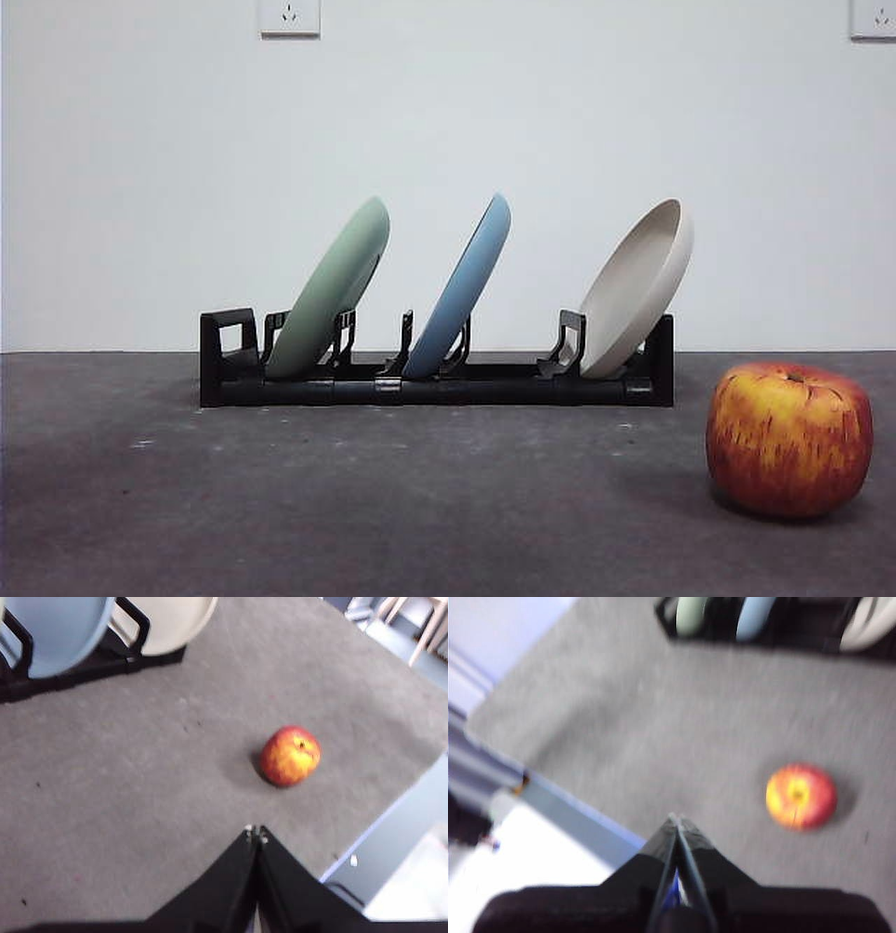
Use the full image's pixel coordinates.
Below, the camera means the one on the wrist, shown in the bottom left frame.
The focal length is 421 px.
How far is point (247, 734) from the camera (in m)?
0.60
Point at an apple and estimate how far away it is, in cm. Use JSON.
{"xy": [290, 756], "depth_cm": 51.1}
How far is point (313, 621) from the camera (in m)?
0.96
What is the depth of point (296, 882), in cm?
9.4
